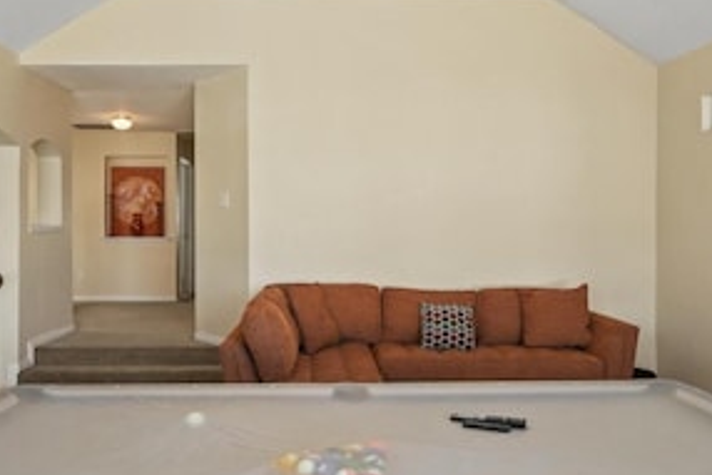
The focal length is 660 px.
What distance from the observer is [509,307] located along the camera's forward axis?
15.4 feet

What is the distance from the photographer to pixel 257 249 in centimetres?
495

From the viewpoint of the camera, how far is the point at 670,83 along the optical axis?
492 centimetres

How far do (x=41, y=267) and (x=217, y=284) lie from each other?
144 centimetres

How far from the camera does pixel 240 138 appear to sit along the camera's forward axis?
503cm

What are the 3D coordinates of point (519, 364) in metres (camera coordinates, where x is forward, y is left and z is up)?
(4.17, -1.00, -0.78)

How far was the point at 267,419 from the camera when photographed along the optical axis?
199cm

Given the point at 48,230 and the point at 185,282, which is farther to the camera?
the point at 185,282

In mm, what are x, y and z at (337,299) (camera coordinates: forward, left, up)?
(4662, 141, -431)

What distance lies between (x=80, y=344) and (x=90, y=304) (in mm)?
3165

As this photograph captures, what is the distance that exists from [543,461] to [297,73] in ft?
12.5

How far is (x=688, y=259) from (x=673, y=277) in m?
0.23

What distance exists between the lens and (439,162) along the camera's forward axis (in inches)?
197

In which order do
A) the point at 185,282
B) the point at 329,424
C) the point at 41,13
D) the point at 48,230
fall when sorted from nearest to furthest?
the point at 329,424
the point at 41,13
the point at 48,230
the point at 185,282

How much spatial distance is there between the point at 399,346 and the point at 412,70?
2051 millimetres

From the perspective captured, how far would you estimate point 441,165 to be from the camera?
16.4 ft

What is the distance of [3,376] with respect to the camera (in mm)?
4724

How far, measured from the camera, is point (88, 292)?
8.30 metres

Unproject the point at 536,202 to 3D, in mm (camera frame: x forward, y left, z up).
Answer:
(5039, -1350, 269)

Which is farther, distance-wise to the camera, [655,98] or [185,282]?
[185,282]

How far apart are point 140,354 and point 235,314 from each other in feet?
2.49

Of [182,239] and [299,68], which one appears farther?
[182,239]

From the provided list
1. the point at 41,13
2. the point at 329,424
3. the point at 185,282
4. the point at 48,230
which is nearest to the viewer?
the point at 329,424
